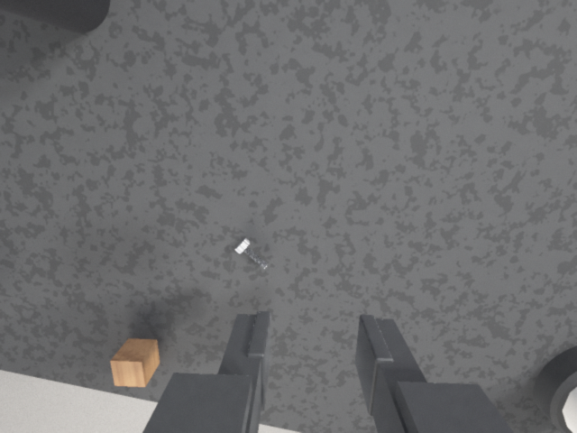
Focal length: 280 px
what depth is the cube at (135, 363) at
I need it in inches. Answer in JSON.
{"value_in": 8.6}
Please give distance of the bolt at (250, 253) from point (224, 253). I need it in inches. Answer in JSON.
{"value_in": 0.9}
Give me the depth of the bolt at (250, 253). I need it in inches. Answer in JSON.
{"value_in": 8.3}
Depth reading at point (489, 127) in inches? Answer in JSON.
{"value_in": 7.4}
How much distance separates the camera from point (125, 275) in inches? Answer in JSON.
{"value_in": 8.9}
